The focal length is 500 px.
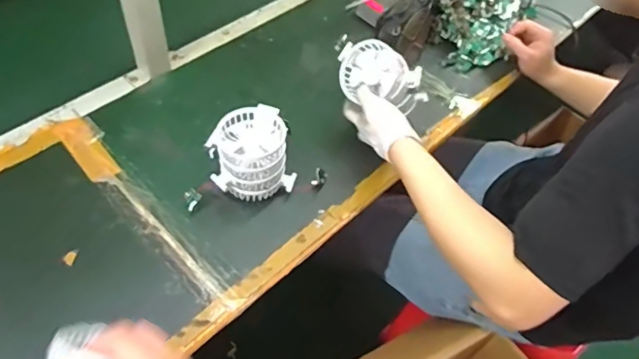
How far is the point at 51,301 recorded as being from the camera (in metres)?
0.606

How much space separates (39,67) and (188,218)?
0.477 metres

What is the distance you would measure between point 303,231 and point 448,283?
1.036 ft

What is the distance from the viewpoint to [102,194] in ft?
2.265

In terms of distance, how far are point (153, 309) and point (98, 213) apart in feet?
0.524

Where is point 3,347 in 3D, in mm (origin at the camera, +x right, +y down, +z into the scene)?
(-359, 191, 568)

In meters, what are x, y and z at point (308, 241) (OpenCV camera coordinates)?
(-0.016, 0.085, 0.687)

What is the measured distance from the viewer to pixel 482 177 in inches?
36.28

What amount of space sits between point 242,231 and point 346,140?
0.211 metres

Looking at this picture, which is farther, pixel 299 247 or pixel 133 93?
pixel 133 93

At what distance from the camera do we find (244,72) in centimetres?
84.7

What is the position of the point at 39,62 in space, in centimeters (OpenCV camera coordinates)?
(-51.2, -21.3, 91.5)

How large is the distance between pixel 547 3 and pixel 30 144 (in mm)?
998

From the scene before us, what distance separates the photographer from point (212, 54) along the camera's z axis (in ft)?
2.867

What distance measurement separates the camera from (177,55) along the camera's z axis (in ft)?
2.813

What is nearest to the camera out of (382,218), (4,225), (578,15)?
(4,225)

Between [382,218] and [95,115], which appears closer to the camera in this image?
[95,115]

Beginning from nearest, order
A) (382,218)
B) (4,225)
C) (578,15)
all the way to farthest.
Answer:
(4,225) < (578,15) < (382,218)

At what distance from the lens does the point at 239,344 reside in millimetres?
1222

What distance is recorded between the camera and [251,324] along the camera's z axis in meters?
1.228

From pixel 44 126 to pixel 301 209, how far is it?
399 millimetres

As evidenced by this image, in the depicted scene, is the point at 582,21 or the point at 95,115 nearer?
the point at 95,115

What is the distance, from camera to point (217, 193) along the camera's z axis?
70.1 centimetres
